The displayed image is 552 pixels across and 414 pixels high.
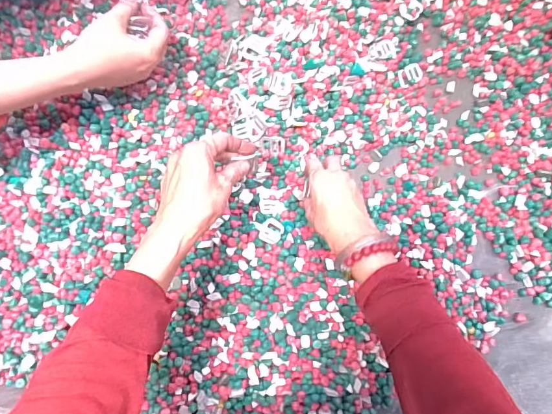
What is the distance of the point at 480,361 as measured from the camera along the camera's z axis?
0.298 metres

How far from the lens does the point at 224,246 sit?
1.590ft

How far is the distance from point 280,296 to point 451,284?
0.693 ft

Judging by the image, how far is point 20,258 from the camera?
0.496m

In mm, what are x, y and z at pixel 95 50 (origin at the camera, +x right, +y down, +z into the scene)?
(-180, -156, 399)

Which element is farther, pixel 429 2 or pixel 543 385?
pixel 429 2

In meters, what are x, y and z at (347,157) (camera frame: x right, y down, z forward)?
(0.095, -0.066, 0.533)

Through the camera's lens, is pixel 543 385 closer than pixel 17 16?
Yes

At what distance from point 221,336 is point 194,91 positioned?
0.317m

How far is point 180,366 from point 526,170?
0.495 metres

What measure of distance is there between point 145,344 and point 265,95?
34.1 centimetres

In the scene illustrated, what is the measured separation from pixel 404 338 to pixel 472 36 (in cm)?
44.1

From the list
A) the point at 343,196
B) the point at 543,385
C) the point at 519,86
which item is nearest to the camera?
the point at 343,196

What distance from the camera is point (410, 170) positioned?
0.525m

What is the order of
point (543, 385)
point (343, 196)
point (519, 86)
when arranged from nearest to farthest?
point (343, 196) → point (543, 385) → point (519, 86)

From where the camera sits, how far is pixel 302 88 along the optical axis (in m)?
0.503

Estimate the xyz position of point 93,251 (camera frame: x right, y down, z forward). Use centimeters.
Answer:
(-21.9, 5.3, 48.1)

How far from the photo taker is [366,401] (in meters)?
0.478

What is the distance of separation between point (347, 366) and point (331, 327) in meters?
0.051

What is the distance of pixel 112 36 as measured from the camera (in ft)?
1.339

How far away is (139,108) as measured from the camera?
19.76 inches

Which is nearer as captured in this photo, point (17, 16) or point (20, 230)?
point (20, 230)

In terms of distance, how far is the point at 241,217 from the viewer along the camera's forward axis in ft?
1.647
